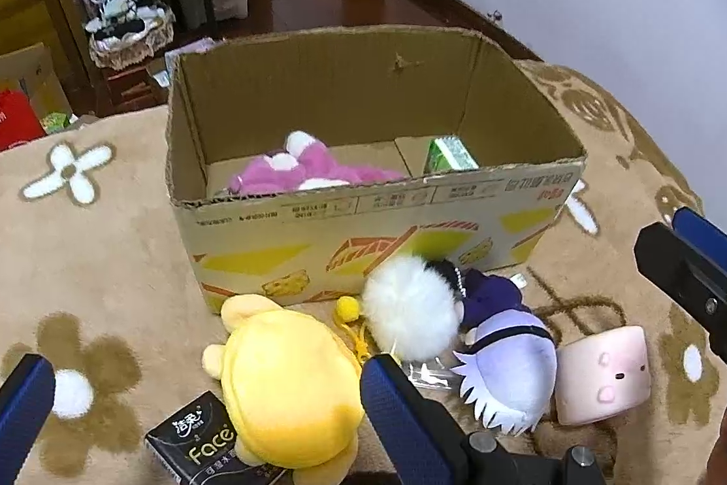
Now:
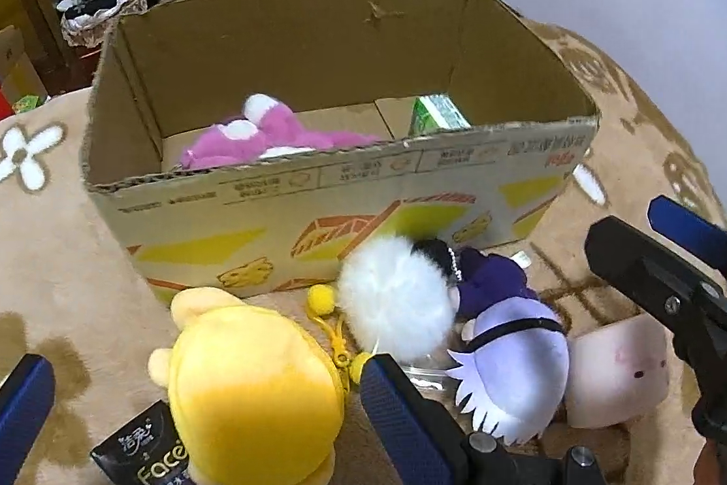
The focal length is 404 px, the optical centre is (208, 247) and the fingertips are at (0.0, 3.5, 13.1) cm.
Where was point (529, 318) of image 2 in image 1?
[523, 325]
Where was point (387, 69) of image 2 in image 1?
[406, 112]
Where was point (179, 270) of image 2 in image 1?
[232, 278]
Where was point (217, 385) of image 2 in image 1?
[264, 376]
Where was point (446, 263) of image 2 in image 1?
[453, 279]
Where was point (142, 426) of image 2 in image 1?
[193, 412]
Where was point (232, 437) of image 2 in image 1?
[275, 421]
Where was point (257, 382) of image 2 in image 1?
[296, 375]
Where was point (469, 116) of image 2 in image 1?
[476, 156]
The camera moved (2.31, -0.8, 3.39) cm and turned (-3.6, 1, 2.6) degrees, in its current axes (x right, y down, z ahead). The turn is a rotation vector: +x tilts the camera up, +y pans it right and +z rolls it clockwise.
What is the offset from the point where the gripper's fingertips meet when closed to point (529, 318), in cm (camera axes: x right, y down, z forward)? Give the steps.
Same point in image 1: (523, 325)
Lens distortion: significant, but it mostly cancels in the depth
With the camera's turn undone = (523, 325) rotated by (3.6, -1, -2.6) degrees = (512, 284)
Shift in y = 284 - 318 = -34 px
Pixels from centre = 284 - 247 = 37 px
Depth = (focal length · move down - pixels from centre · move ahead) / shift = (404 · (-0.8) - 37 · 3.39) / (-34) = (-323.2 - 125.43) / (-34) = -448.63 / (-34) = 13.2 cm
Right of the camera ≈ 14.0 cm
Down from the camera ≈ 3.1 cm
Offset = (right, down, depth) - fingertips = (14.0, 3.1, 13.2) - (0.0, 3.5, 13.1) = (14.0, -0.4, 0.1) cm
Is that point where the fingertips would close? no
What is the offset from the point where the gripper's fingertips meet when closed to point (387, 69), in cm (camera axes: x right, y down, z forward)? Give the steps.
Same point in image 1: (406, 112)
Lens distortion: too large to triangulate
Estimated depth ≈ 25.0 cm
Right of the camera ≈ 12.9 cm
Down from the camera ≈ -12.8 cm
Offset = (right, down, depth) - fingertips = (12.9, -12.8, 25.0) - (0.0, 3.5, 13.1) = (12.9, -16.3, 11.9) cm
Is that point where the fingertips would close? no
